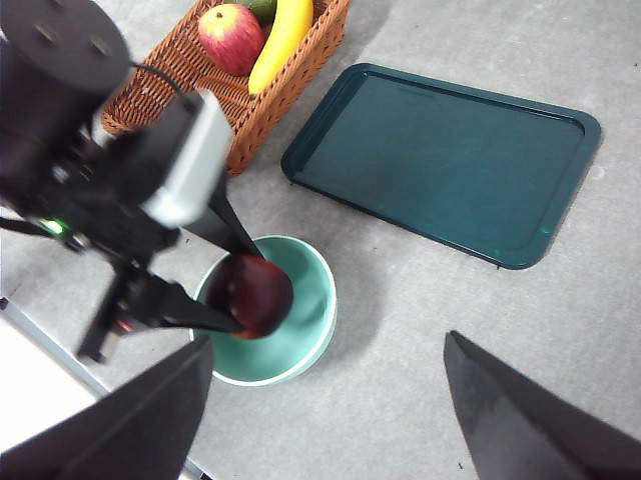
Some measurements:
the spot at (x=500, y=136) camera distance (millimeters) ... 415
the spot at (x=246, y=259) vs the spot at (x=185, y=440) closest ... spot at (x=185, y=440)
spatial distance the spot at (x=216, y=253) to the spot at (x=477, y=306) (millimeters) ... 248
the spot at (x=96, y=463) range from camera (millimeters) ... 72
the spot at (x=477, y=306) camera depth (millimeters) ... 353
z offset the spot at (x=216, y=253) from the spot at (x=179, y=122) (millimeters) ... 215
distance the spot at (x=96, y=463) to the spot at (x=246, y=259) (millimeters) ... 251
